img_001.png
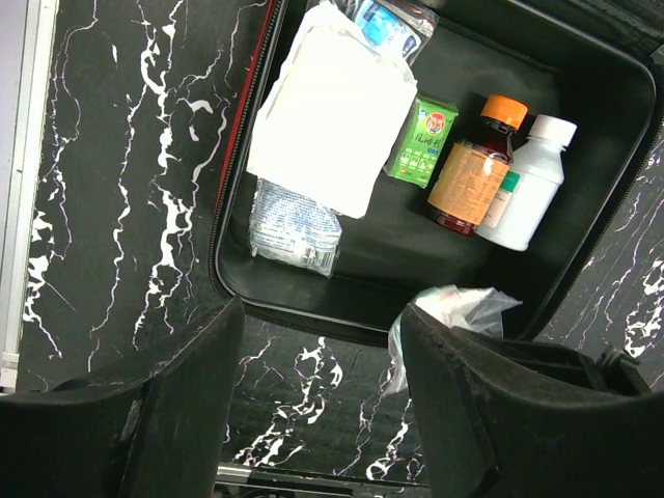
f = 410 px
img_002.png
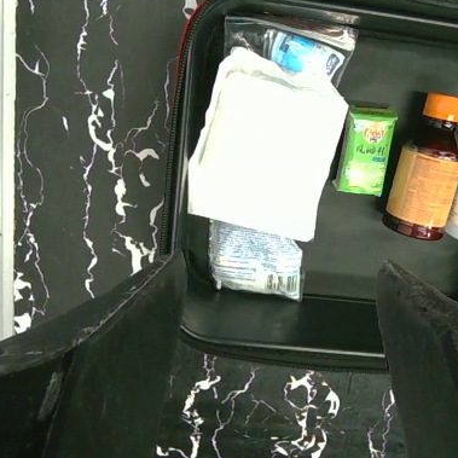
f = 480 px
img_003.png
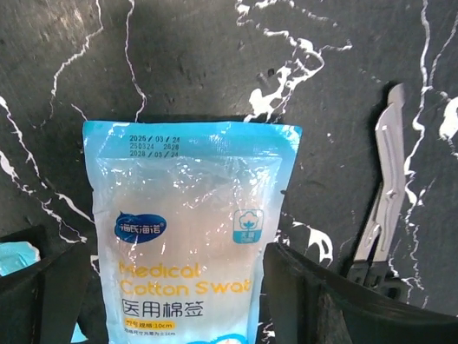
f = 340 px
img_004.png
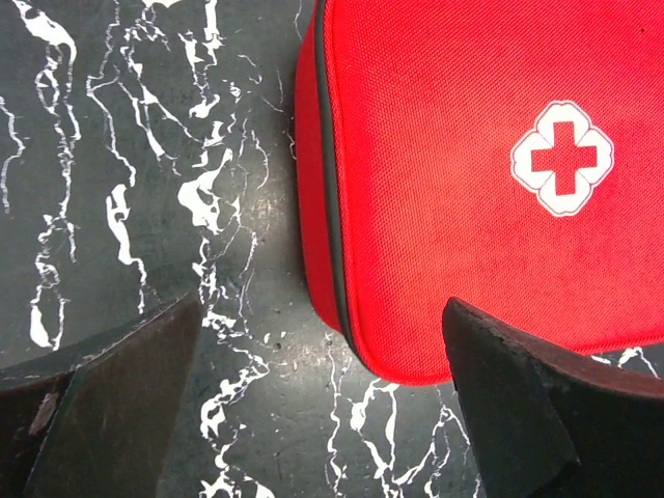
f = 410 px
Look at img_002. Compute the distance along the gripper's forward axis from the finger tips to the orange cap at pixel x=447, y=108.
170 millimeters
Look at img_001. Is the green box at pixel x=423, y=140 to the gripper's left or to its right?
right
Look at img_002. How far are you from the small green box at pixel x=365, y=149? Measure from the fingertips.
199 millimeters
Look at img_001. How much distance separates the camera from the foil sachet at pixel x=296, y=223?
308 millimeters
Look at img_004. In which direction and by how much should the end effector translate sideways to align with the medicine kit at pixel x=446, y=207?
right by 63 millimeters
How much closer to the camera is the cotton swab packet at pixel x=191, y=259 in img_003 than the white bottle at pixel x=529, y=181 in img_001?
136 millimeters
